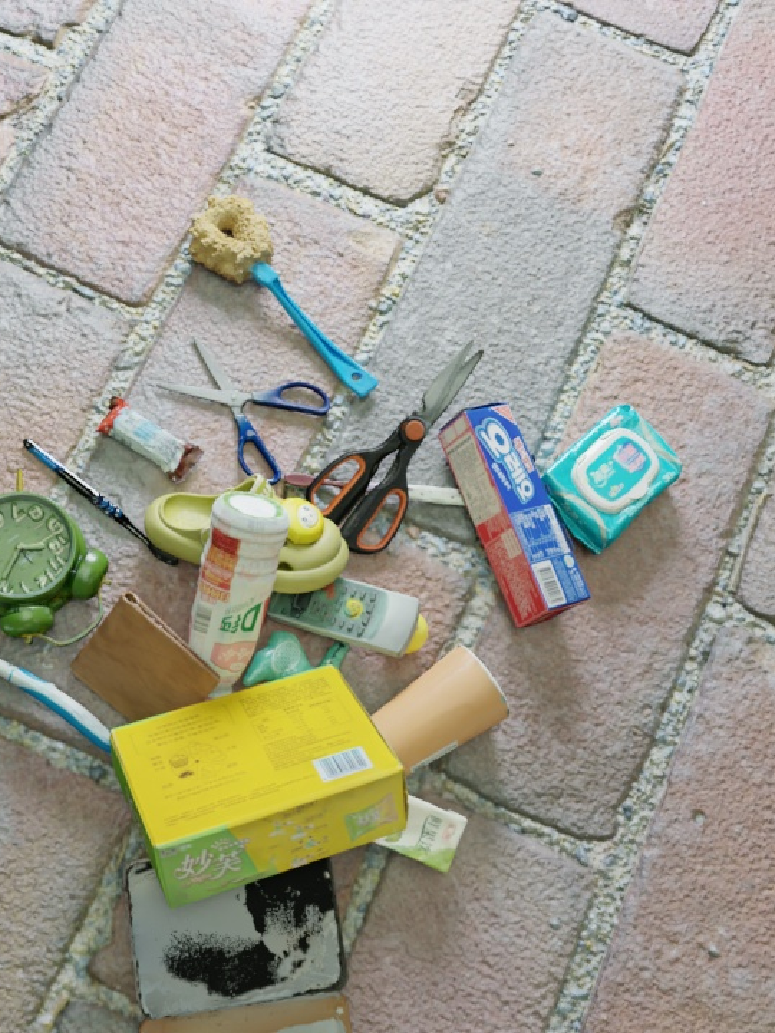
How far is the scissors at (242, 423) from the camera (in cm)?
127.2
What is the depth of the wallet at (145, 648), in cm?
115.4
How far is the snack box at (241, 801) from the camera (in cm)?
108.8
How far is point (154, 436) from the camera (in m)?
1.233
